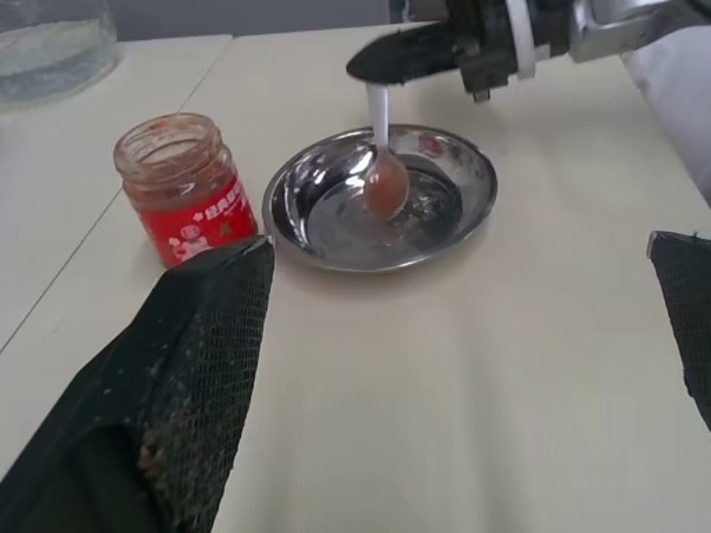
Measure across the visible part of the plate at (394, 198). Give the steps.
True span ≈ 13.7 cm
Endpoints: (264, 198), (495, 198)
Apparent span = 495 - 264 = 231 px
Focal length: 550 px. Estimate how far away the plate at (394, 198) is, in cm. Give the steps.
Distance from the camera = focal length * true span / apparent span = 550 * 13.7 / 231 = 32.6 cm
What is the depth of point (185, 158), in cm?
26.7
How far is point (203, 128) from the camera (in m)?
0.287
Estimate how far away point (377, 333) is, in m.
0.272
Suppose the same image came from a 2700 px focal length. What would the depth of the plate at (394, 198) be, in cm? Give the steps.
Distance from the camera = focal length * true span / apparent span = 2700 * 13.7 / 231 = 160.1 cm
